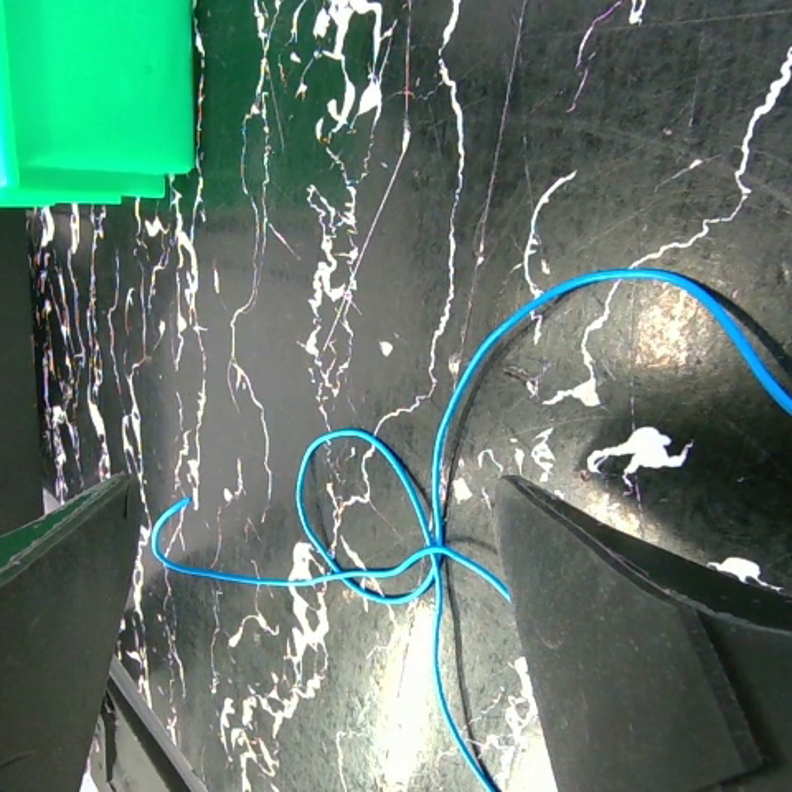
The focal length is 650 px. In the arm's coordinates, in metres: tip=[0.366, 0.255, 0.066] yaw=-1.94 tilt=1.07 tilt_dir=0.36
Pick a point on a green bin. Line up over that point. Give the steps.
Green bin: pixel (88, 78)
Spot straight below the gripper: (465, 451)
Offset right in the image ≈ -0.129 m
Offset up in the image ≈ 0.124 m
Image right, in the arm's axes = (cos(yaw), sin(yaw)) = (cos(-1.94), sin(-1.94)) = (-0.361, -0.933)
Image up, in the arm's axes = (-sin(yaw), cos(yaw)) = (0.933, -0.361)
Move = offset right × image right + offset up × image up = -0.129 × (-0.361, -0.933) + 0.124 × (0.933, -0.361) = (0.162, 0.076) m
Goal = tip + move = (0.366, 0.255) + (0.162, 0.076) = (0.528, 0.331) m
Distance to move = √(0.162² + 0.076²) = 0.179 m
Lined up before the move (within 0.02 m)? 0.179 ≥ 0.02, so no
